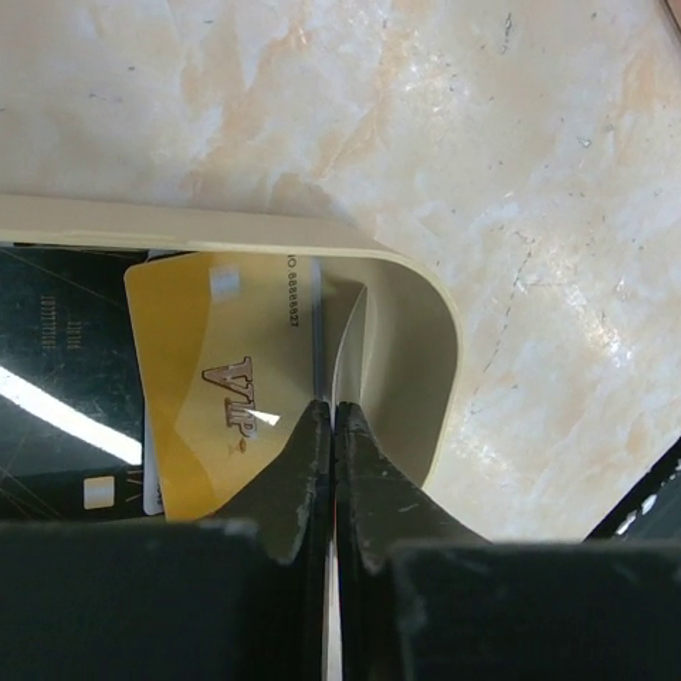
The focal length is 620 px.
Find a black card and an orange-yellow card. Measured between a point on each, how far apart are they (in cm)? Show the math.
Black card: pixel (56, 304), depth ≈ 15.6 cm
Orange-yellow card: pixel (217, 304), depth ≈ 16.6 cm
Difference across the image ≈ 4.0 cm
Depth difference = 16.6 − 15.6 = 1.0 cm
Total distance = √(difference across the image² + depth difference²) = √(4.0² + 1.0²) = 4.1 cm
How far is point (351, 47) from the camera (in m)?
0.171
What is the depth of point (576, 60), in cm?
20.1
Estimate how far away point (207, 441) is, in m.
0.182
